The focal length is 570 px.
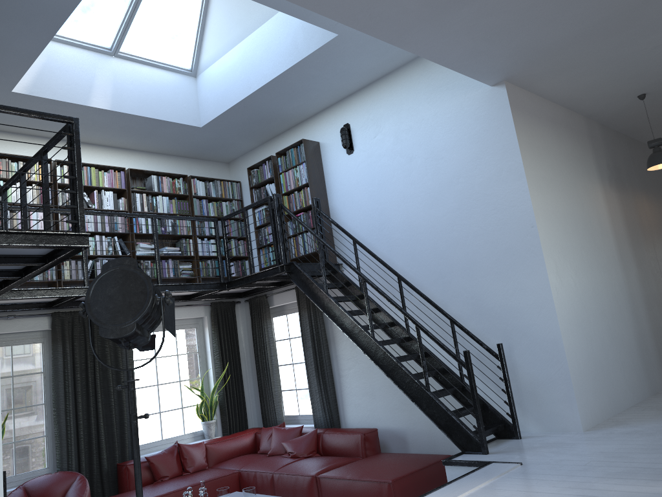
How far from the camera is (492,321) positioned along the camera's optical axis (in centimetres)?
559

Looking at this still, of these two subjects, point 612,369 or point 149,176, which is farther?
point 149,176

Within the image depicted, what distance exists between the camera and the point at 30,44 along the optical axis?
5.08 m

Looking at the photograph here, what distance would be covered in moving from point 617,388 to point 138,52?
21.2 feet

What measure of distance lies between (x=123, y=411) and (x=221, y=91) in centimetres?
400

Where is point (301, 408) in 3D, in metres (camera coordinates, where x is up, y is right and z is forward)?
(-2.46, -0.40, 7.69)

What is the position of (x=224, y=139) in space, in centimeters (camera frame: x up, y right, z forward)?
(119, -148, 790)

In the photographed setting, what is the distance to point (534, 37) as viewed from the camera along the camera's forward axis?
4.85 metres

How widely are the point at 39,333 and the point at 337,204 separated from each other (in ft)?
12.4

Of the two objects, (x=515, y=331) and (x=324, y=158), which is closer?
(x=515, y=331)

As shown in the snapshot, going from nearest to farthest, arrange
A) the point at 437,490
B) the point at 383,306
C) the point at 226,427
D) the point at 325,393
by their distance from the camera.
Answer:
the point at 437,490, the point at 383,306, the point at 325,393, the point at 226,427

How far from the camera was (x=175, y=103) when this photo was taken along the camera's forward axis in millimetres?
7194

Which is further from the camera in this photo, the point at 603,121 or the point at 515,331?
the point at 603,121

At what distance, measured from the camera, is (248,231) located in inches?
273

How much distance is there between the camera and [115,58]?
6.75m

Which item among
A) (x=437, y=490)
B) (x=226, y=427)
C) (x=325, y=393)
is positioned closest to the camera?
(x=437, y=490)

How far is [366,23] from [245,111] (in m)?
3.16

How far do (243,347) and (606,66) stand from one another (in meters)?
5.80

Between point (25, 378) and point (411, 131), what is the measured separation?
5079mm

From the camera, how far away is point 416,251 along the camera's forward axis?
6.28 m

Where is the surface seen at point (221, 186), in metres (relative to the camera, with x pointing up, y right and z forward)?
(0.57, -1.60, 8.37)

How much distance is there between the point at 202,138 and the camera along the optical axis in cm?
774

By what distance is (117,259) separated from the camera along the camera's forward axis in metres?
2.66
